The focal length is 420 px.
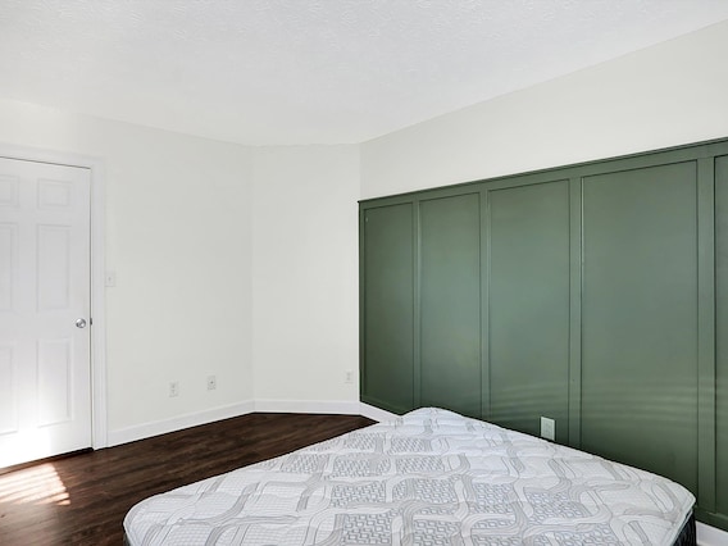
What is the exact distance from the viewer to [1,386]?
2766mm

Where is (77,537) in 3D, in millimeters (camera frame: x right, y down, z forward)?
(-1440, 1328, 2081)

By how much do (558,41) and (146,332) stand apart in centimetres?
344

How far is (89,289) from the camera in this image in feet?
10.3

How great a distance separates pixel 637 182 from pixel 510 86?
38.5 inches

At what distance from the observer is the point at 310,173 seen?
397 cm

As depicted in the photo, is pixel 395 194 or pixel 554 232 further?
pixel 395 194

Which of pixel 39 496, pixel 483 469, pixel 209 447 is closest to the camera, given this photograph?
pixel 483 469

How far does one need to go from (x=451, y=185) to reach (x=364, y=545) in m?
2.46

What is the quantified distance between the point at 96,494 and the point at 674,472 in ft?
10.5

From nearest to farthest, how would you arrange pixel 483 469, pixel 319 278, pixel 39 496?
pixel 483 469
pixel 39 496
pixel 319 278

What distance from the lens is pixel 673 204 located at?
7.17 ft

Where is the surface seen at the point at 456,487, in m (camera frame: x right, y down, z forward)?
(0.37, 0.86, 1.71)

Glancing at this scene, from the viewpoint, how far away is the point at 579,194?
251 centimetres

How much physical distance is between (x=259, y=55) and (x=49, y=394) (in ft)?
8.94

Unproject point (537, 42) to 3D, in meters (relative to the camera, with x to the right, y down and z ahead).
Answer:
(0.88, -1.17, 2.20)

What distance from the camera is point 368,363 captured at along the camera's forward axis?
12.7ft

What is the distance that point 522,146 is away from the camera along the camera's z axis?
2.78 metres

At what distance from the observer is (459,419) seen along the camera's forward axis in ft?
8.21

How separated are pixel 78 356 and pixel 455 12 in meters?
3.31

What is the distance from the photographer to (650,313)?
2.27 m

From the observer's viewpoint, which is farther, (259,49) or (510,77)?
(510,77)

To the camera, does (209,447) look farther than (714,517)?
Yes
